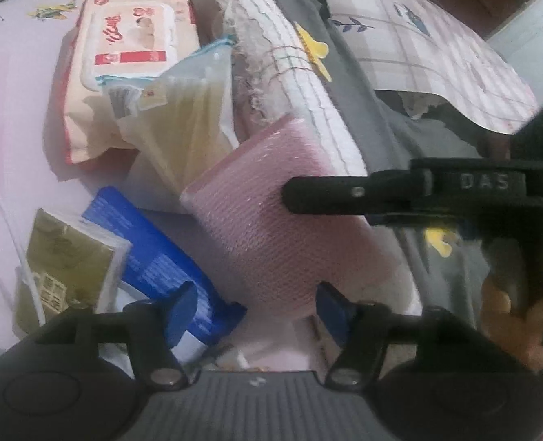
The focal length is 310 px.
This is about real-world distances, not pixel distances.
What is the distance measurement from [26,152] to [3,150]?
0.084 feet

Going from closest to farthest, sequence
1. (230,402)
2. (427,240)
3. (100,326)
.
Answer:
(230,402) → (100,326) → (427,240)

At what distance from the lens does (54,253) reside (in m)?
0.118

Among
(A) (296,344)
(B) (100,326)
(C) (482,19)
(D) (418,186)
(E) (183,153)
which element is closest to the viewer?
(B) (100,326)

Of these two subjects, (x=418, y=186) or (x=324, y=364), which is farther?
(x=324, y=364)

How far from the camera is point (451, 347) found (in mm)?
66

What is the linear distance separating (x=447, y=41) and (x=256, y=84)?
0.419 metres

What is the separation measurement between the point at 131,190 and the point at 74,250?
0.082m

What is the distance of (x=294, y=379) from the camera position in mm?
61

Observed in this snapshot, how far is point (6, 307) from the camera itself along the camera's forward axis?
0.147m

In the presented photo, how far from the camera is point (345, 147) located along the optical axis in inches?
8.59

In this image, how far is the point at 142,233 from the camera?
16.7 cm

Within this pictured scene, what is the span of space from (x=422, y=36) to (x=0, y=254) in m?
0.534

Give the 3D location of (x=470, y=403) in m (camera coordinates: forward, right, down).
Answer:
(0.044, 0.042, 0.038)

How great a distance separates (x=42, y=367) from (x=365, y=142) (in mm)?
257

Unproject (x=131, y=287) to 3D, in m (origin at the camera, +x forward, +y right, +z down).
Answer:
(0.153, -0.077, 0.037)

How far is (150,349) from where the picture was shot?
0.070 m

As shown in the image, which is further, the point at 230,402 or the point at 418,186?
the point at 418,186

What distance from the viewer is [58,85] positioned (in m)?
0.209

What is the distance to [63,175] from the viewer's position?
0.633ft

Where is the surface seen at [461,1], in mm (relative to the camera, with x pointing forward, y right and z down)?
(1543, 1501, -1680)

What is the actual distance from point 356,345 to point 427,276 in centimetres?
22.2

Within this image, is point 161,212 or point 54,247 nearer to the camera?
point 54,247
